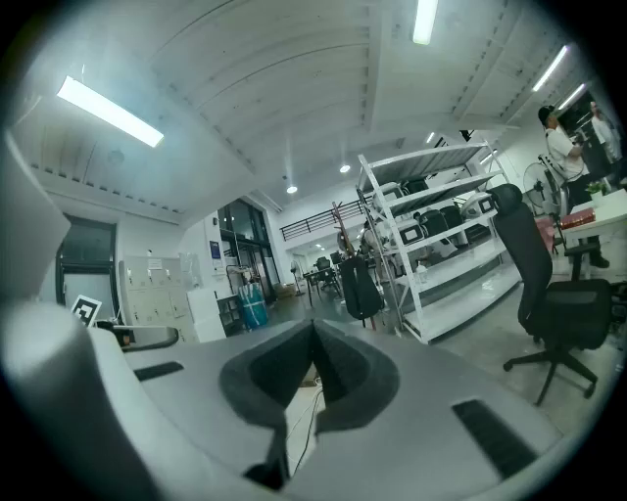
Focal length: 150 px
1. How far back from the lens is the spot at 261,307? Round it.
2.9 m
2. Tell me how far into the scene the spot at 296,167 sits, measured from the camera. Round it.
2.2 m
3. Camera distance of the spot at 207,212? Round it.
2.4 m
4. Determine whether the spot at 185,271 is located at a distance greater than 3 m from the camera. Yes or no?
No
